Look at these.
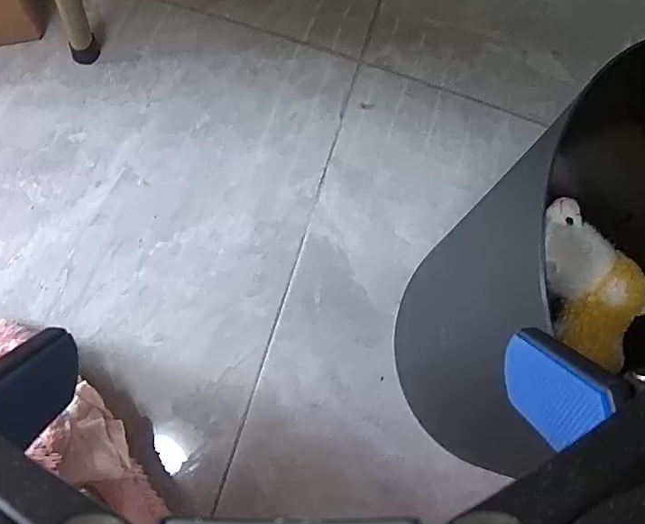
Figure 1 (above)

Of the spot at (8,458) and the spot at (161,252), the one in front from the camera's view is the spot at (8,458).
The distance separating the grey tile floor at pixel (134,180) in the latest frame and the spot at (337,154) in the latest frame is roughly 6.2 inches.
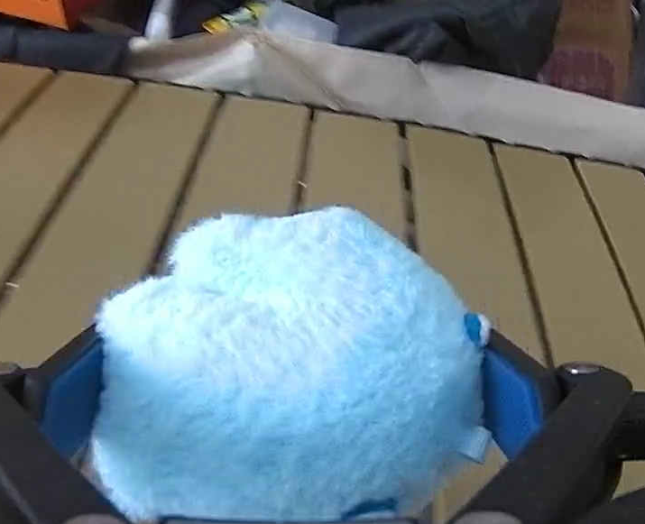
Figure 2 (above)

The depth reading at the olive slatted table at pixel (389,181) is 15.0 inches.
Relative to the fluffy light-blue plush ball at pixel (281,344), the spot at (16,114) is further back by 10.2 inches.
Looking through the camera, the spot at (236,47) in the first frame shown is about 20.7 inches away.
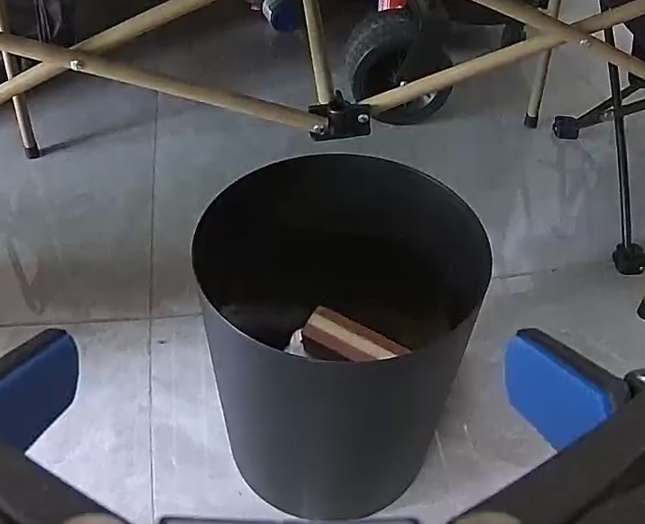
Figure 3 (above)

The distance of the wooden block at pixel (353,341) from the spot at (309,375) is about 6.9 inches.
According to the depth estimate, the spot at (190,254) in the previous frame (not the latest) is 5.4 inches from the camera.
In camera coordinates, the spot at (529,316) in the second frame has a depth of 12.2 inches.
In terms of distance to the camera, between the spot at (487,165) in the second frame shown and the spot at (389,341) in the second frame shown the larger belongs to the spot at (487,165) in the second frame shown.
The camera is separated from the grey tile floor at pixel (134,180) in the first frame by 19.4 inches.
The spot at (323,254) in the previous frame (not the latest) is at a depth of 5.2 inches.
